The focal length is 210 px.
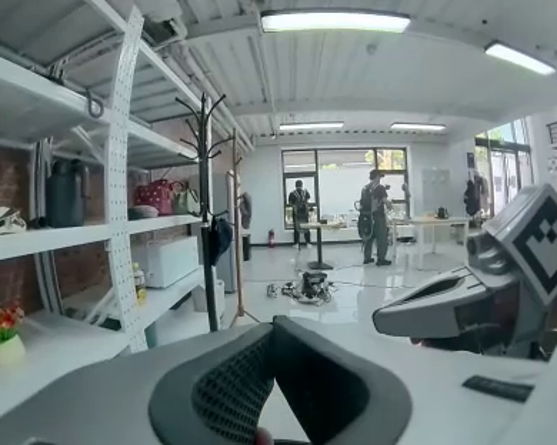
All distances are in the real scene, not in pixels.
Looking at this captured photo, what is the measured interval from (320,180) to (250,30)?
3740 millimetres

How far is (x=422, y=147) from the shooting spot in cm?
476.1

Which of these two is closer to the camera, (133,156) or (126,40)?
(126,40)

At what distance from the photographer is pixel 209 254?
1161 millimetres

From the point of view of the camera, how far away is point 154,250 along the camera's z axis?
1.081m

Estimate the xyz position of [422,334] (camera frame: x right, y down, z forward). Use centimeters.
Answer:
(12.4, 9.7, 15.5)

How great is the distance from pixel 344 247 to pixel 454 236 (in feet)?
10.235

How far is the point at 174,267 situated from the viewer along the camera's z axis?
3.981 feet

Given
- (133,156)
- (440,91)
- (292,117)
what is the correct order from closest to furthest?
(133,156) → (440,91) → (292,117)

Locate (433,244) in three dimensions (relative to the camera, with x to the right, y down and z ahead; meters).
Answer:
(3.429, 0.498, 4.200)

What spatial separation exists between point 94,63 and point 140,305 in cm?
128.3

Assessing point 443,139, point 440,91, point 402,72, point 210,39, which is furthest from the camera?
point 443,139

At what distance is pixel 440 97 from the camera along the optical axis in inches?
118.03

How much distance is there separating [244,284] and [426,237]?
463.2 centimetres

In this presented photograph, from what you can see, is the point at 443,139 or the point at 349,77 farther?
the point at 443,139

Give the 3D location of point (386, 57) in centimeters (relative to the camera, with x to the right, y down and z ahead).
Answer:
(137.5, -207.0, 215.7)

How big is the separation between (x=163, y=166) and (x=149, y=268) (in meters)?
0.927

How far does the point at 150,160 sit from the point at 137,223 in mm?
803

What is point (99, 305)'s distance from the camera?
26.94 inches

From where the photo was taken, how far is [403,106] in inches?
129.83

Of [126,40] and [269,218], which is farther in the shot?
[269,218]

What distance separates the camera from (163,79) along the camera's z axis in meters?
1.014

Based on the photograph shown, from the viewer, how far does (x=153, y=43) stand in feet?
4.625
